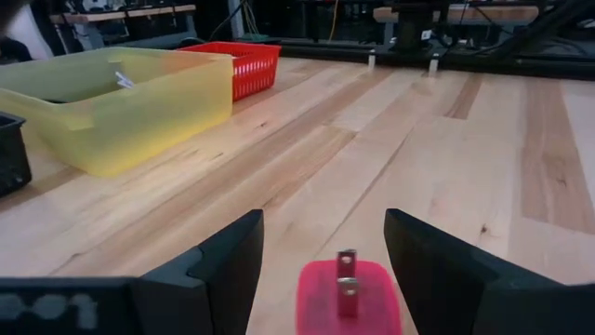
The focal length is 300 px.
Of the spot at pixel (55, 60) and the pink-red plug cube seen at (349, 297), which one is farther from the camera? -> spot at pixel (55, 60)
Tell me how far into the scene the spot at pixel (222, 178) sits, measured from the camera. Report lengths in cm. A rough figure will do. Leave out the unit. -> 24
How far is the spot at pixel (231, 272) from me, looking through this camera? Report lengths in cm. A rough figure will do. Leave out the unit. -> 7
Estimate the distance between the camera and the spot at pixel (53, 227). Report lengths in cm. A rough figure will do. Leave out the unit. -> 20
Give the depth of the spot at pixel (466, 319) relative to the camera. Report lengths in cm. A rough figure will do. Leave out the unit. -> 6
Let me know the depth of the spot at pixel (141, 190). Report lengths in cm. A rough figure will do. Leave out the unit. -> 23
Tell me the distance from the viewpoint to the spot at pixel (264, 264). Report lengths in cm. A rough figure will do. Leave out the unit. -> 17
How far are the spot at pixel (231, 272) and the pink-red plug cube seen at (349, 297) from each other? Report lengths in cm. A rough figure will do. Leave out the unit. -> 4
